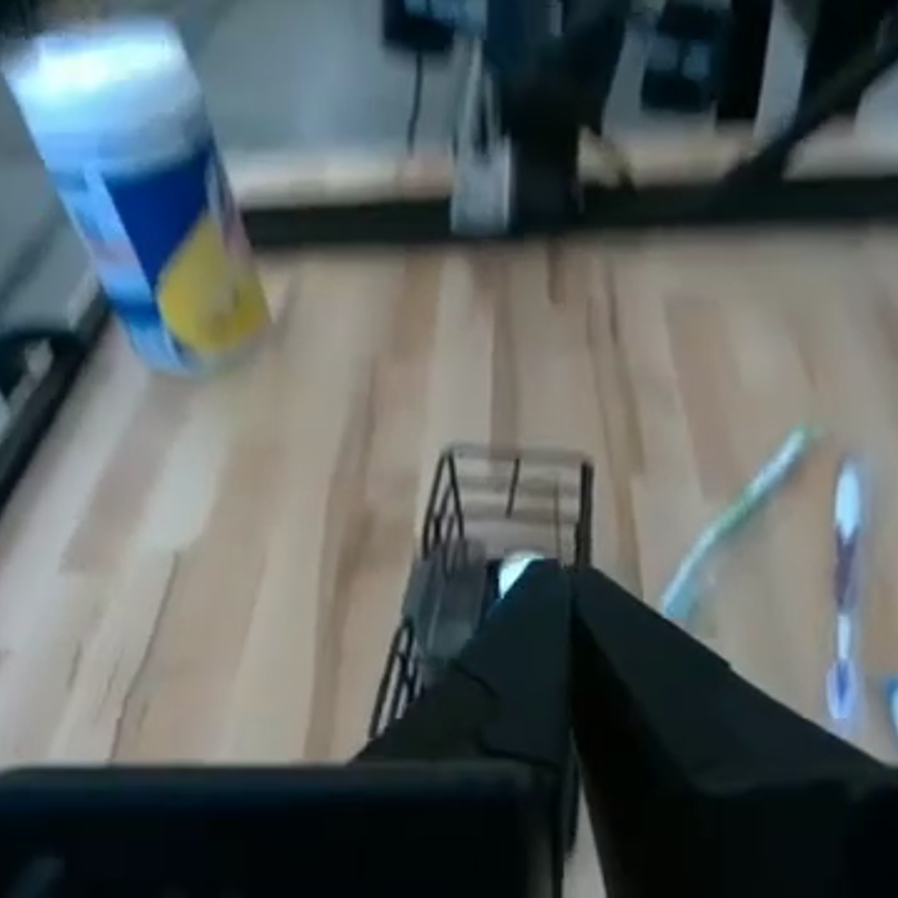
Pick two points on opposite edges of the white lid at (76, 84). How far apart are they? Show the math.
Physical span ≈ 11.3 cm
Edge pixels: (16, 96), (188, 62)
Span in pixels = √((188 - 16)² + (96 - 62)²) = 175 px
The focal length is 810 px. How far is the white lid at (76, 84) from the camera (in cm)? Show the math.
Depth = focal length · physical span / span in pixels = 810 · 11.3 / 175 = 52.3 cm
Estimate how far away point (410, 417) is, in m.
0.630
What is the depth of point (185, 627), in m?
0.499
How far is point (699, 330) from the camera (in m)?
0.689
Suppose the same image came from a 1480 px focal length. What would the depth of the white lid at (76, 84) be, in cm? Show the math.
Depth = focal length · physical span / span in pixels = 1480 · 11.3 / 175 = 95.6 cm
